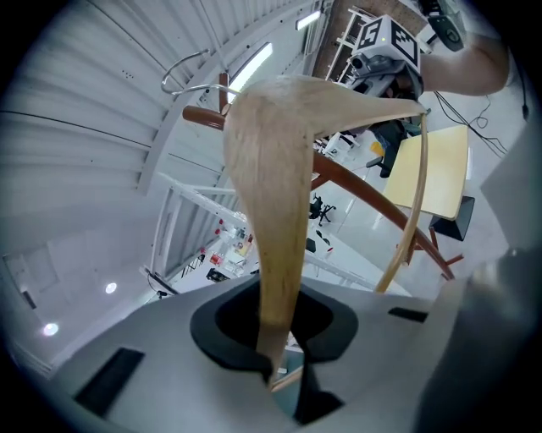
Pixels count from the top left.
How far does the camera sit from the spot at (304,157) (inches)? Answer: Roughly 2.7 inches from the viewpoint.
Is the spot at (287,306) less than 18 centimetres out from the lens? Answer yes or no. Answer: Yes.
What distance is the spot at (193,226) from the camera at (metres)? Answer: Estimated at 0.743 metres.
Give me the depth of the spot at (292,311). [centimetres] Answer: Its depth is about 8.1 centimetres.
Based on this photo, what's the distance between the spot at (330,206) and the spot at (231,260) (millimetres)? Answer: Just about 3151 millimetres.
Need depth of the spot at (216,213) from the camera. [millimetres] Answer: The depth is 459 millimetres.
